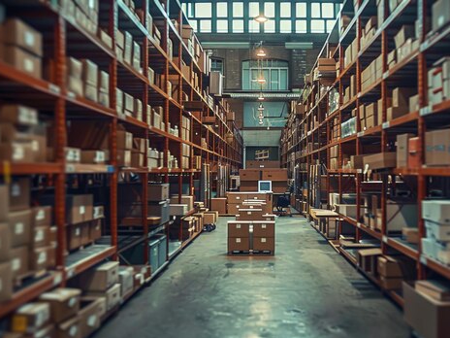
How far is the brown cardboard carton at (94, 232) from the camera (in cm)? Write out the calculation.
Endpoints: (94, 219), (93, 242)
Real size: about 24.1 cm
Apparent size = sqrt((94 - 93)^2 + (242 - 219)^2) = 23 px
Focal length: about 410 px
Distance = focal length * real size / apparent size = 410 * 24.1 / 23 = 429.6 cm
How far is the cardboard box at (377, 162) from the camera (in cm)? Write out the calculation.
Endpoints: (362, 163), (396, 158)
Real size: about 39.6 cm
Apparent size = sqrt((396 - 362)^2 + (163 - 158)^2) = 34 px
Distance = focal length * real size / apparent size = 410 * 39.6 / 34 = 477.5 cm
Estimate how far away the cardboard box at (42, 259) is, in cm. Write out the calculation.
Endpoints: (29, 258), (55, 258)
Real size: about 19.2 cm
Apparent size = 55 - 29 = 26 px
Distance = focal length * real size / apparent size = 410 * 19.2 / 26 = 302.8 cm
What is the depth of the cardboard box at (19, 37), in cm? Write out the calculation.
Endpoints: (2, 26), (42, 43)
Real size: about 28.4 cm
Apparent size = sqrt((42 - 2)^2 + (43 - 26)^2) = 43 px
Distance = focal length * real size / apparent size = 410 * 28.4 / 43 = 270.8 cm
